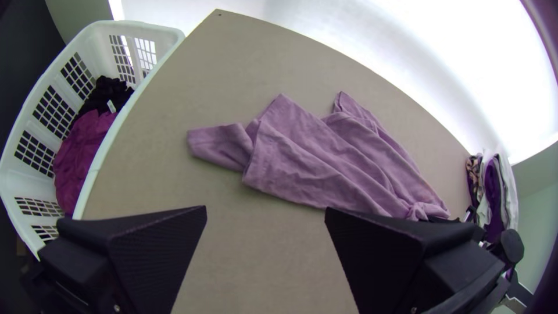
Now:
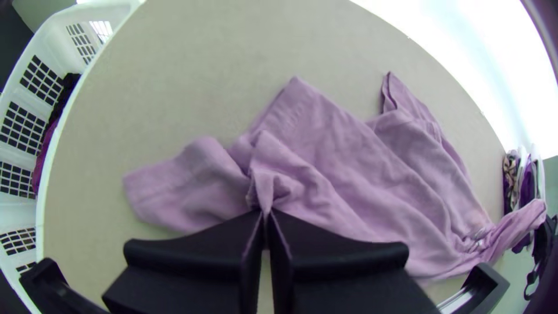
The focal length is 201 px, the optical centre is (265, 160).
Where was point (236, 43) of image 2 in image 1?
[249, 73]
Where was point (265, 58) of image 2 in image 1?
[265, 82]
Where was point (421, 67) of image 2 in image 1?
[372, 88]
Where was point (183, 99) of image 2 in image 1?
[221, 100]
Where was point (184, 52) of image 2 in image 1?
[220, 75]
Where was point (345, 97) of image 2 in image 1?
[309, 105]
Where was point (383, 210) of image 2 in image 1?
[330, 163]
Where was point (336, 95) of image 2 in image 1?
[304, 104]
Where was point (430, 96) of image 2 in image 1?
[376, 106]
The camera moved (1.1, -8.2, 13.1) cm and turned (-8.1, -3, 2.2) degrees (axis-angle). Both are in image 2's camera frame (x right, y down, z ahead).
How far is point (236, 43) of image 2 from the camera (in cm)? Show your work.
Match in image 1: (249, 73)
Lens distortion: too large to triangulate
Estimated depth ≈ 16.8 cm
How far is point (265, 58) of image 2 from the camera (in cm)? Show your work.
Match in image 1: (265, 82)
Lens distortion: too large to triangulate
Estimated depth ≈ 16.9 cm
